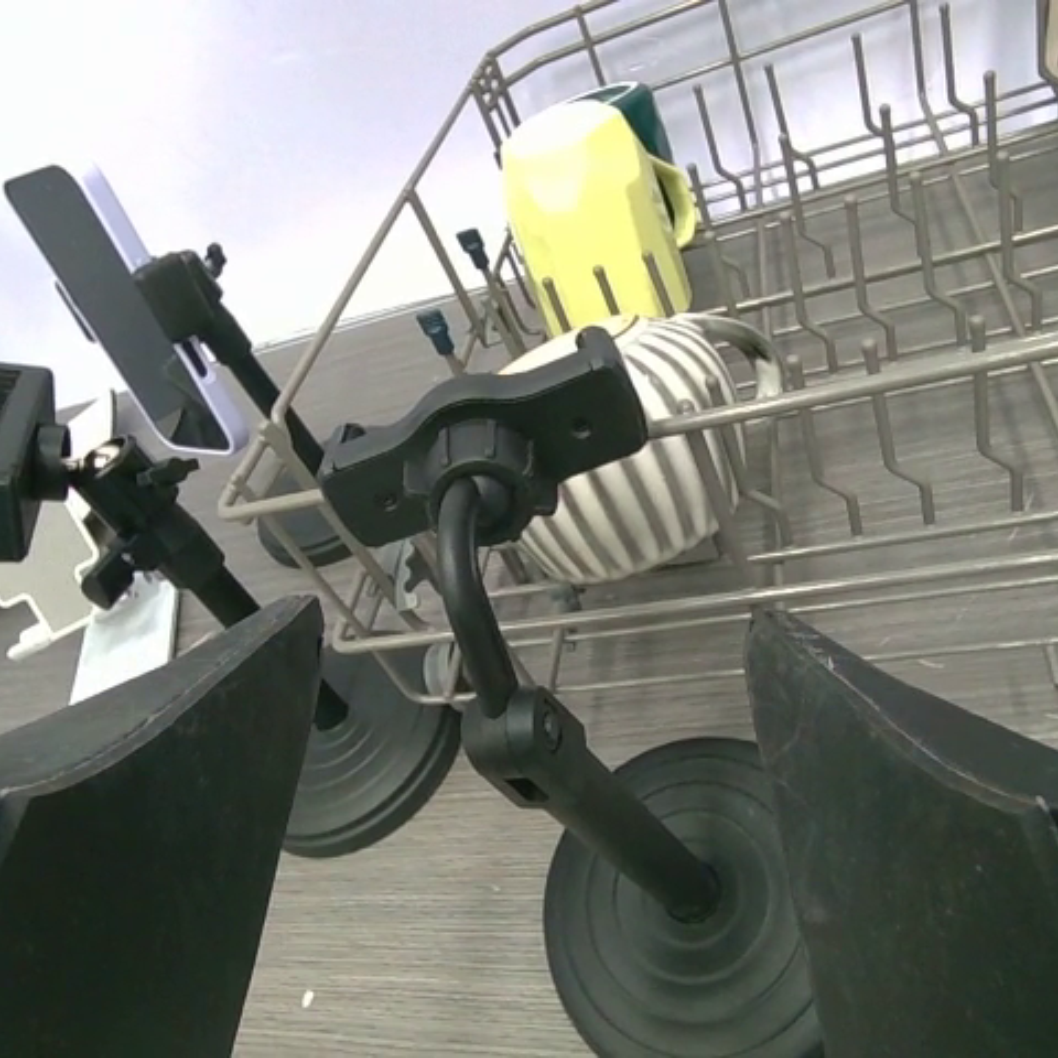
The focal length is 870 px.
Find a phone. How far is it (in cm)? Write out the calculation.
Position in the image: (73, 219)
Endpoints: (42, 168), (210, 453)
Size in pixels = sqrt((210 - 42)**2 + (453 - 168)**2) = 331 px
True size ~ 14.5 cm
Depth = focal length * true size / size in pixels = 870 * 14.5 / 331 = 38.1 cm
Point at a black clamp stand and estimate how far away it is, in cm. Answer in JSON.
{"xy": [382, 750], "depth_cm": 36.8}
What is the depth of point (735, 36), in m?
0.549
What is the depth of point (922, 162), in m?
0.544
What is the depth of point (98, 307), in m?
0.408
